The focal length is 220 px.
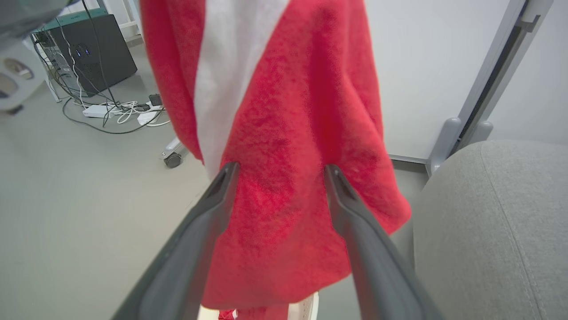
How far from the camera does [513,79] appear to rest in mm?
490

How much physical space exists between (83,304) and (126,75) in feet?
5.818

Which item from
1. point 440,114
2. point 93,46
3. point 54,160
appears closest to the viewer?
point 440,114

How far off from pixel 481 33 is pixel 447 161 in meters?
0.316

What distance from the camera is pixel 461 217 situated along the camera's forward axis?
30.7cm

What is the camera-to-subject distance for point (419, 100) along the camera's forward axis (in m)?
0.596

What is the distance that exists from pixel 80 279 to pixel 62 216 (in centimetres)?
29.8

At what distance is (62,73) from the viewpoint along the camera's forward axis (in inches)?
53.04

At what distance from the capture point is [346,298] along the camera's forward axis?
484mm

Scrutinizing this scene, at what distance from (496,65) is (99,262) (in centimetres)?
115.0

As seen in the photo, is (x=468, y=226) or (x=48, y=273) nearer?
(x=468, y=226)

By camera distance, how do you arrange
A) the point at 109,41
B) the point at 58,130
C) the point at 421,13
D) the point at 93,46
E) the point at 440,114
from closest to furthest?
the point at 421,13, the point at 440,114, the point at 58,130, the point at 93,46, the point at 109,41

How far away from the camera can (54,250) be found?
0.611m

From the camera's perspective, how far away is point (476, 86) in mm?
529

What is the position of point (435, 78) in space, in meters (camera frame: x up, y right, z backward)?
(0.207, 0.398, -0.548)

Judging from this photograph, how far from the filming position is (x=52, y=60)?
4.236ft

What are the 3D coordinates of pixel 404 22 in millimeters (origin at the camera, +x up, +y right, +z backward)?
(319, 287, -495)

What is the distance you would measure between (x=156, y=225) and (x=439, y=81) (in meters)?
0.911

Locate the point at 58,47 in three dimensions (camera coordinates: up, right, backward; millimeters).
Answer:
(643, -1300, -1180)

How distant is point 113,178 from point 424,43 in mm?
1126

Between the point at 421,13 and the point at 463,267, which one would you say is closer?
the point at 463,267

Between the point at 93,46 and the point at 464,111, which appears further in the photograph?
the point at 93,46

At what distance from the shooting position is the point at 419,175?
2.482 feet
